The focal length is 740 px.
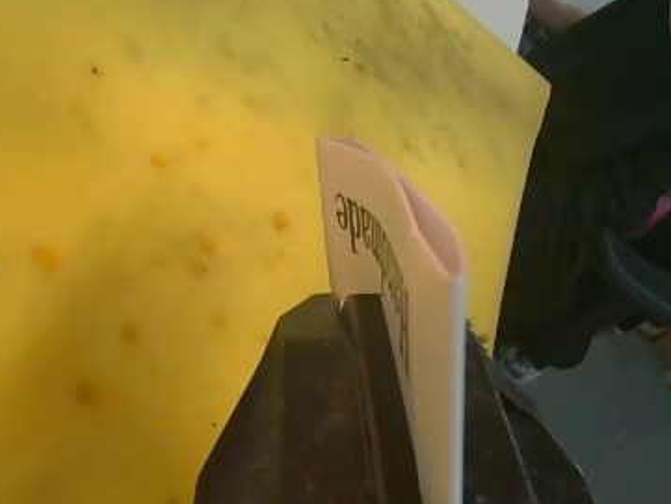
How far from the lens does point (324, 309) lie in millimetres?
91

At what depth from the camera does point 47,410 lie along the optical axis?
0.127m

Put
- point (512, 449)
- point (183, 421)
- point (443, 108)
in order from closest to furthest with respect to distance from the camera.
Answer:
point (512, 449)
point (183, 421)
point (443, 108)

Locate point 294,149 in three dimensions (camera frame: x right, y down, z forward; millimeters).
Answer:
(-13, -32, 228)

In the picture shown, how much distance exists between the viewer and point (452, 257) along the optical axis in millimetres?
63

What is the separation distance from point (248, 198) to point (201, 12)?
0.074 m

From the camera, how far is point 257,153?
214 mm

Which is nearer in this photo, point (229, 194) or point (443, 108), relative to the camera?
point (229, 194)

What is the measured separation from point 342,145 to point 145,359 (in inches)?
3.02

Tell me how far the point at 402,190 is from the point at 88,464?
8.5 cm

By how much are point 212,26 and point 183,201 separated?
0.080 m

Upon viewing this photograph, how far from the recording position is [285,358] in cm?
7.4

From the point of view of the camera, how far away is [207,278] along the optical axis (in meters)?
0.173

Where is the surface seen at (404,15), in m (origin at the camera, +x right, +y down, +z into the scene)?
(0.033, -0.113, 0.353)

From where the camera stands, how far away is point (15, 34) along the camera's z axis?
173 mm

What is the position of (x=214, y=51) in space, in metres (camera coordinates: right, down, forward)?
(-0.038, -0.063, 0.228)

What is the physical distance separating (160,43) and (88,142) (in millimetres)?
54

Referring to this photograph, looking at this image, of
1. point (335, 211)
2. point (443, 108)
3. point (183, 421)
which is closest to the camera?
point (335, 211)

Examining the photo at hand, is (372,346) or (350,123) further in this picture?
(350,123)

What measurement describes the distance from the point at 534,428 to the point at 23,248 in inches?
4.29

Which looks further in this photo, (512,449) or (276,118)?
(276,118)

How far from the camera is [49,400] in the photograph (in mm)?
128

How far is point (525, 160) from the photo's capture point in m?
0.356
